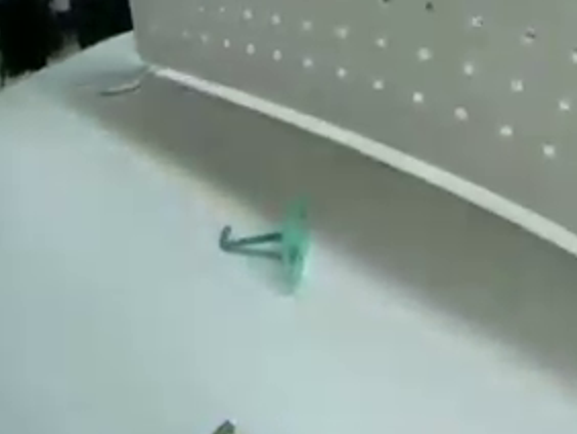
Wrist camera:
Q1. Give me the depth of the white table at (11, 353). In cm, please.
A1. 16.6 cm

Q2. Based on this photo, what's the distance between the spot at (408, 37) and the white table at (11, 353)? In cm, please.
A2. 25.1 cm

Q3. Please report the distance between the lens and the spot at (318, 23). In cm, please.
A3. 24.0 cm

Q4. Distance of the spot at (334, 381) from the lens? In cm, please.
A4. 15.6 cm

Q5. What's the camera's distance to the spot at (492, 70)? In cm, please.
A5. 18.5 cm

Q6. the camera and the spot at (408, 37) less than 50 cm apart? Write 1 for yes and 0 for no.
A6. 1

